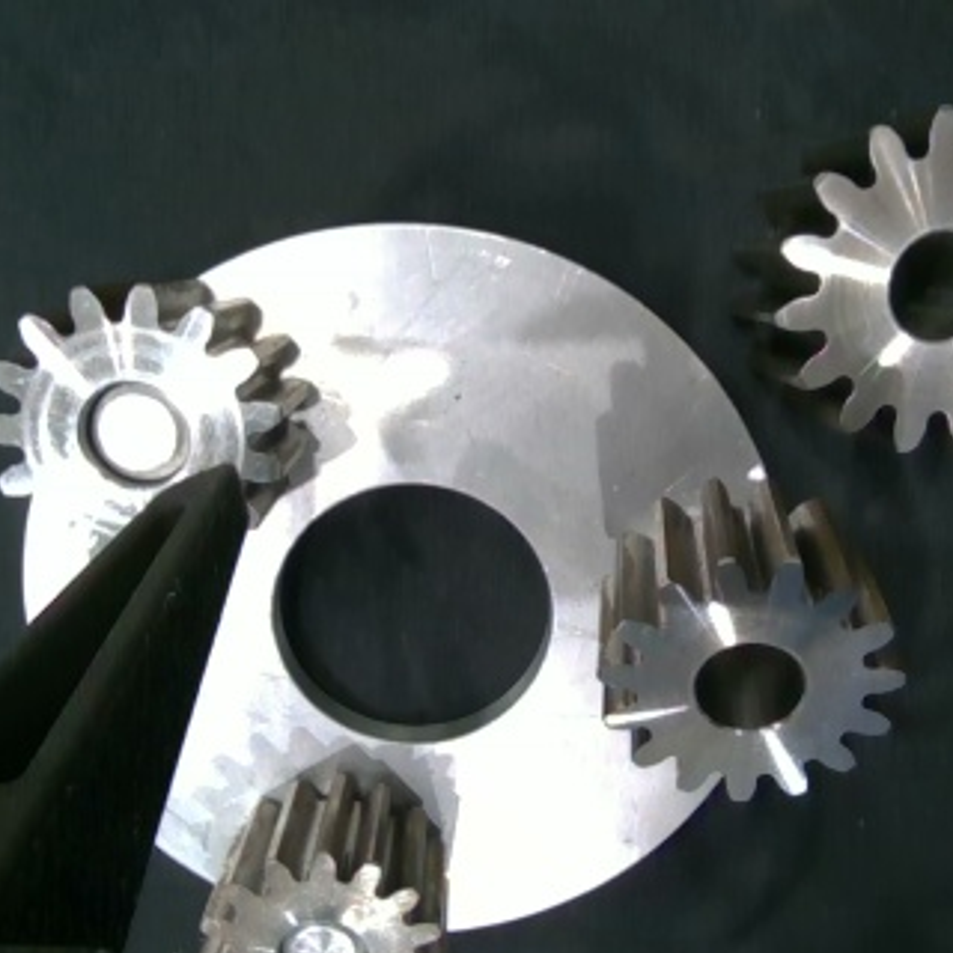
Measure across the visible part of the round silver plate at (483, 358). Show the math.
Real size ≈ 11.2 cm
Edges: (443, 834), (492, 237)
Apparent size = √((492 − 443)² + (834 − 237)²) = 599 px
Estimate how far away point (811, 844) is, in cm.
20.6
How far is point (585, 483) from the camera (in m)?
0.172
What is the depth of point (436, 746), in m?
0.184
